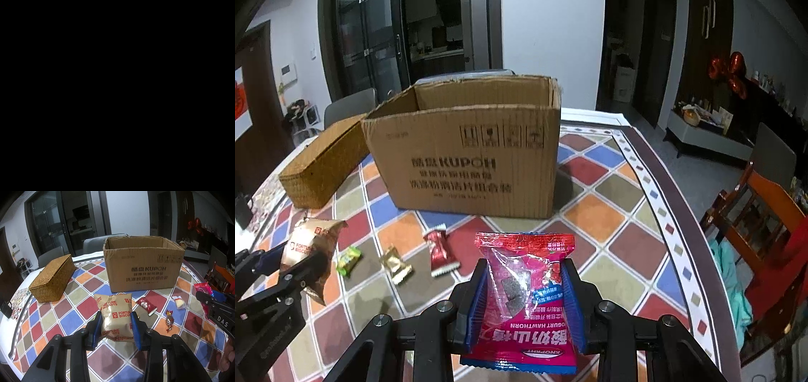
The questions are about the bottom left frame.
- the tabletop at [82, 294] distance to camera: 12.6 inches.
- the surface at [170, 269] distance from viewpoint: 9.1 inches.
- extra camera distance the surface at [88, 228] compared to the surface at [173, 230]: 32.7 inches.
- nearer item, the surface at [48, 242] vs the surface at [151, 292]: The surface at [151, 292].
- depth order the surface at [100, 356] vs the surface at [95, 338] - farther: The surface at [100, 356].
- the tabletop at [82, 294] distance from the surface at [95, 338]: 10.8 inches.
